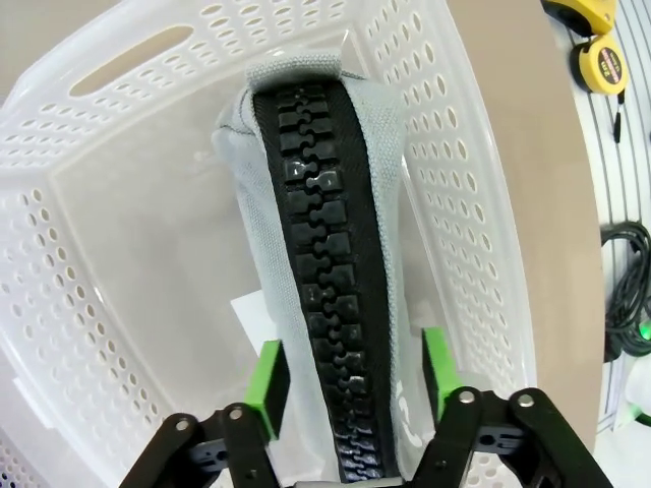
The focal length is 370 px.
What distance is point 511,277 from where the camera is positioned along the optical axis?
12.3 cm

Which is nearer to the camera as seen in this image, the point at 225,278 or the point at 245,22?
the point at 245,22

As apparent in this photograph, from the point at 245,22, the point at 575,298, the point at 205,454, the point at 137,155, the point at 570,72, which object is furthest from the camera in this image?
the point at 570,72

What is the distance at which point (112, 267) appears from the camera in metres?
0.183

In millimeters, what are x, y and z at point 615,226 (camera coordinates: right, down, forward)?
(350, -29, 349)

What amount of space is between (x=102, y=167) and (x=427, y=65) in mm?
164

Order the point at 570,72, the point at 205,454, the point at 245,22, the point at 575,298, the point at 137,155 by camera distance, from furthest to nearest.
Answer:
the point at 570,72 → the point at 575,298 → the point at 137,155 → the point at 245,22 → the point at 205,454

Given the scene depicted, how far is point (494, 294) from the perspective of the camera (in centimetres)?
14.0

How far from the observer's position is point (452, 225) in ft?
0.518

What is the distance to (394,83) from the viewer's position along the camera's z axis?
0.496ft

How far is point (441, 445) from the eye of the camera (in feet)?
0.257

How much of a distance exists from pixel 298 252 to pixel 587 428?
350 mm

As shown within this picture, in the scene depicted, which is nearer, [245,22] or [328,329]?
[328,329]

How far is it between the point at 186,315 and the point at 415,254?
0.130 meters

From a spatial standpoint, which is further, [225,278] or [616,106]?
[616,106]

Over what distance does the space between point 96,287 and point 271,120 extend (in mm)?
160

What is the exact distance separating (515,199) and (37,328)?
263mm

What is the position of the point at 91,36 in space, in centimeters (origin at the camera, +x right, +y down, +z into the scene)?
(-7.7, -7.0, 8.8)

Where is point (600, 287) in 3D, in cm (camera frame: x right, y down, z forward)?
(19.9, 2.7, 21.6)

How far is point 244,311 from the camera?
196 mm

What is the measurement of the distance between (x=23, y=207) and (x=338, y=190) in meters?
0.167

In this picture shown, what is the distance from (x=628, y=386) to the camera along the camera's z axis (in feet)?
1.350

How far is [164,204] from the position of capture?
17.6 cm
